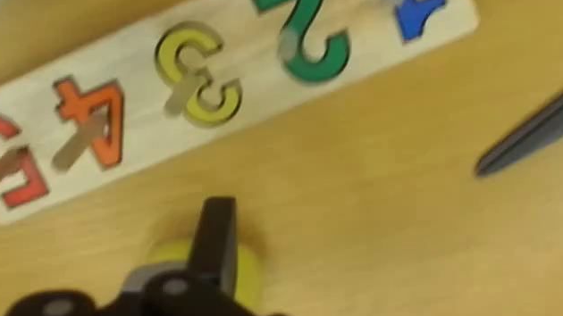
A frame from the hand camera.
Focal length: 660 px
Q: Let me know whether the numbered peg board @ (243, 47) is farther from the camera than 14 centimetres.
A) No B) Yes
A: B
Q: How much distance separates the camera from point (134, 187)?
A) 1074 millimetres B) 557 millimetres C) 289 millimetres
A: C
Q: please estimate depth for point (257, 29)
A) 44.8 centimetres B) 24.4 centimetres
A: B
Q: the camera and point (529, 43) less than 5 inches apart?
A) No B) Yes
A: A
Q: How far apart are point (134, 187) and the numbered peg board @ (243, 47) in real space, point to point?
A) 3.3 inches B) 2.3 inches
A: A
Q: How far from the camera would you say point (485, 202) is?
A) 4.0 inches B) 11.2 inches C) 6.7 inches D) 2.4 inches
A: B
